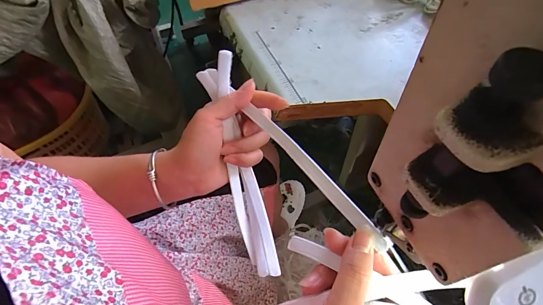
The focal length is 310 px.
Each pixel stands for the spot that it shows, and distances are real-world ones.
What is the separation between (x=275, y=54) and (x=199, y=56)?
1.202 m

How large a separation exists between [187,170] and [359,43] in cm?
41.0

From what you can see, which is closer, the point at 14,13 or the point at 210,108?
the point at 210,108

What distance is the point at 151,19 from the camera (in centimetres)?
73.0

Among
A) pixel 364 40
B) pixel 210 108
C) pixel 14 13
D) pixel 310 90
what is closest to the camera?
pixel 210 108

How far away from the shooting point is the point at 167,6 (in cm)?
146.9

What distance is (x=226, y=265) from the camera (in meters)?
0.537

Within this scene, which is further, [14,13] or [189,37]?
[189,37]

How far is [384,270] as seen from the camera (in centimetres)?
23.2

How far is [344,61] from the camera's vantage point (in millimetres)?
540

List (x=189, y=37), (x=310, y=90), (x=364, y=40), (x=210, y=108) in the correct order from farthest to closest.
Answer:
(x=189, y=37), (x=364, y=40), (x=310, y=90), (x=210, y=108)

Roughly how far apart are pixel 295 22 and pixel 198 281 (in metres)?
0.483

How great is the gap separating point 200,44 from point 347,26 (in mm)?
1234

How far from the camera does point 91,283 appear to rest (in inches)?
7.70

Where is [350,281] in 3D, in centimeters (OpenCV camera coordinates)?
(5.4, 8.8, 21.2)

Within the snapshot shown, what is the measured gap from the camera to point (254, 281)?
57.3cm

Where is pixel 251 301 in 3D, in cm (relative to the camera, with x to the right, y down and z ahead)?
(-3.6, 27.1, 56.7)

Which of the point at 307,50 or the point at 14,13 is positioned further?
the point at 14,13

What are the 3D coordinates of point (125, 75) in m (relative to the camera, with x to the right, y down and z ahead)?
(-0.335, -0.177, 0.715)

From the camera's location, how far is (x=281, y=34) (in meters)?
0.587

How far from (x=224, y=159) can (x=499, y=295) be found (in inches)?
9.92

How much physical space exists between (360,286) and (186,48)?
162.8 centimetres

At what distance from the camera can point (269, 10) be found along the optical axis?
24.71 inches
